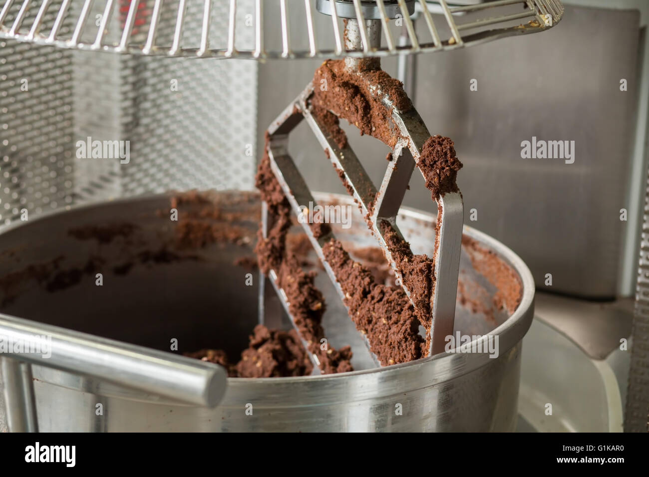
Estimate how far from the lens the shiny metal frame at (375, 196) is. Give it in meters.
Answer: Approximately 1.08 meters.
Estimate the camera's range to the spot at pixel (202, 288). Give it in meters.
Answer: The camera is 1.43 meters from the spot at pixel (202, 288).
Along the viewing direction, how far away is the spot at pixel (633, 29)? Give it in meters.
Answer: 1.28 meters, roughly.
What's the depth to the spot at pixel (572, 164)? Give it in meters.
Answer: Depth: 1.36 meters.
